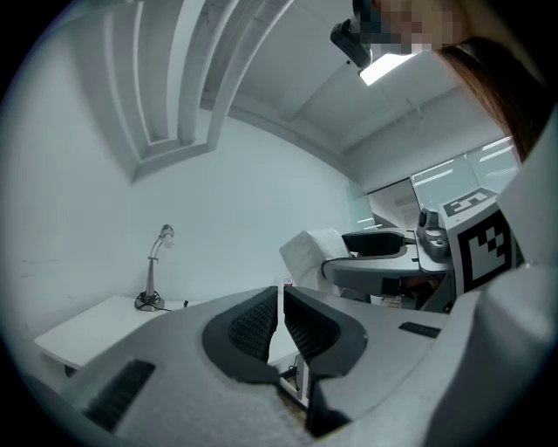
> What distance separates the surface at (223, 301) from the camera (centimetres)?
Roughly 7.3 centimetres.
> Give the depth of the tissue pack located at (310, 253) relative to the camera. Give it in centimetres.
Somewhere near 13.8 centimetres.
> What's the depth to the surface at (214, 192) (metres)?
0.878 metres from the camera.
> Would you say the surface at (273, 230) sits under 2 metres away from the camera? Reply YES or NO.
YES
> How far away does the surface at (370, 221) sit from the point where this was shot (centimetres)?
Approximately 221.4 centimetres.
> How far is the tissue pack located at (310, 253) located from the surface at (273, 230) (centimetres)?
I get 93.6 centimetres.
